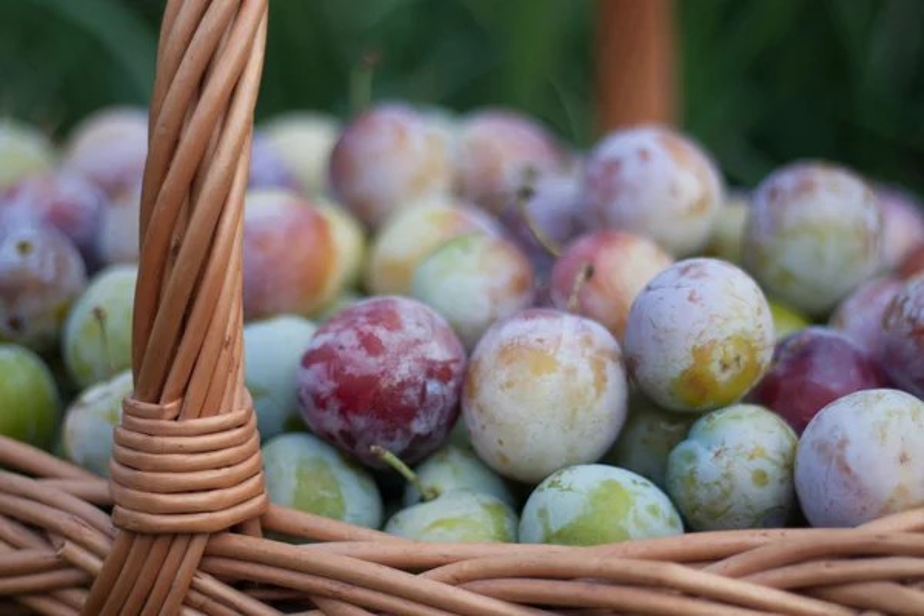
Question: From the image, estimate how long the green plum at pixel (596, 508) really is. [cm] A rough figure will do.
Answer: 3 centimetres

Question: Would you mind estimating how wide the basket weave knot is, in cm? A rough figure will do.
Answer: 3 centimetres

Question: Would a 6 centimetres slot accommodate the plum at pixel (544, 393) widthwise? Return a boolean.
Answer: True

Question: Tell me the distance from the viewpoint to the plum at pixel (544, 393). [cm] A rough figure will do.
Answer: 30 centimetres

